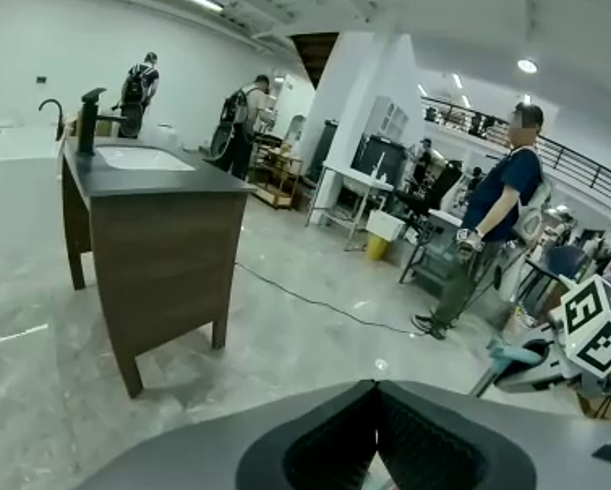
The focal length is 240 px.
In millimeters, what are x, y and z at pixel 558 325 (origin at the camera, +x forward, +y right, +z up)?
(181, 290, -92)

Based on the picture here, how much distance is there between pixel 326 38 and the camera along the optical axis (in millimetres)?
3348

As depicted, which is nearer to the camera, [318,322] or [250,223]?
[318,322]

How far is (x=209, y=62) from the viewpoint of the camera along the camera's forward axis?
3.96 meters

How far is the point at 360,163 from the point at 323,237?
112.1cm

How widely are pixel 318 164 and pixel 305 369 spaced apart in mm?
2921

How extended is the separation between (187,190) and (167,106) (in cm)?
453.1

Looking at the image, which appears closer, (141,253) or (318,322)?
(141,253)

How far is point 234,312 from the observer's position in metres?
1.32

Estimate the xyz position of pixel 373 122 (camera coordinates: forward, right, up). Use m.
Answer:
(3.718, 1.028, 2.029)

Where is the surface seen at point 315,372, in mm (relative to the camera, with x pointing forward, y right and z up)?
(1073, 26, -593)

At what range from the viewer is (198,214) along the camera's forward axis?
716 millimetres

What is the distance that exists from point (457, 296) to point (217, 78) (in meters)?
5.19

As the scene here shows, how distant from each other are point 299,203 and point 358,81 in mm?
1701

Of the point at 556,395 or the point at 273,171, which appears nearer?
the point at 556,395

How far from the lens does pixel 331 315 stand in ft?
4.91

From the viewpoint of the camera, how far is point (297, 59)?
4.64 meters

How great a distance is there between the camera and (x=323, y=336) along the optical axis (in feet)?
4.30

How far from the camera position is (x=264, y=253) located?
2.02 meters

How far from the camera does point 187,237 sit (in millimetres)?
721

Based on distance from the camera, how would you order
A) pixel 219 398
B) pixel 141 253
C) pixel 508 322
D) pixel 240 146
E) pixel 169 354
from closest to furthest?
pixel 141 253 < pixel 219 398 < pixel 169 354 < pixel 508 322 < pixel 240 146

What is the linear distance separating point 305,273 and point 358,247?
3.495 ft

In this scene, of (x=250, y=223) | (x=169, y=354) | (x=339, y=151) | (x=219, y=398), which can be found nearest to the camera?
(x=219, y=398)
